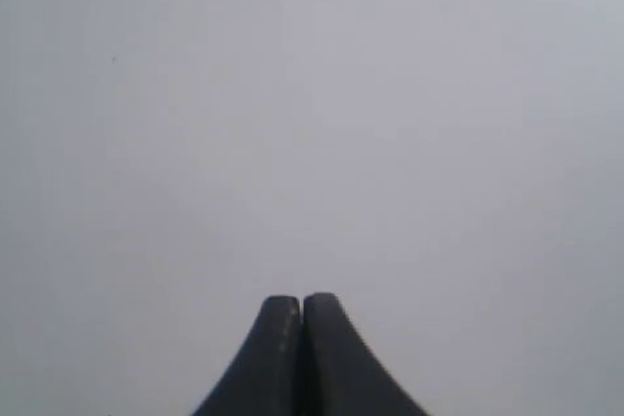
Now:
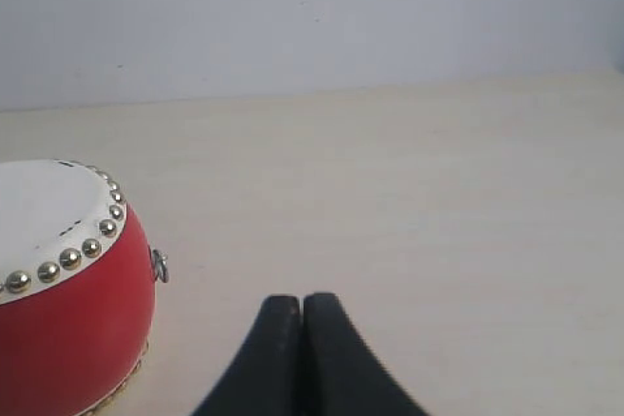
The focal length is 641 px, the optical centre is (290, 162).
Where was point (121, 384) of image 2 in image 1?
out of view
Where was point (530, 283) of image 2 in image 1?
out of view
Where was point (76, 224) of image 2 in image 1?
out of view
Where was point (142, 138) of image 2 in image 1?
out of view
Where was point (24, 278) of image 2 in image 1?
out of view
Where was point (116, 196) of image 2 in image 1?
out of view
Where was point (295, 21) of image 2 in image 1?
out of view
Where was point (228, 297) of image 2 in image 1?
out of view
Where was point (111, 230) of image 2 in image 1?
out of view
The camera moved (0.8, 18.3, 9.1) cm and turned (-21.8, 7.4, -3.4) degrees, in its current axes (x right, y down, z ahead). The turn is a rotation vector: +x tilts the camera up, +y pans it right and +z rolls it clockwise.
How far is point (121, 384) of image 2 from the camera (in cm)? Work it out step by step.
Same point in image 1: out of view, so can't triangulate
Depth ~ 35.4 cm
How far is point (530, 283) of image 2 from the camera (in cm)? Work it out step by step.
Same point in image 1: out of view, so can't triangulate
Depth ~ 42.8 cm
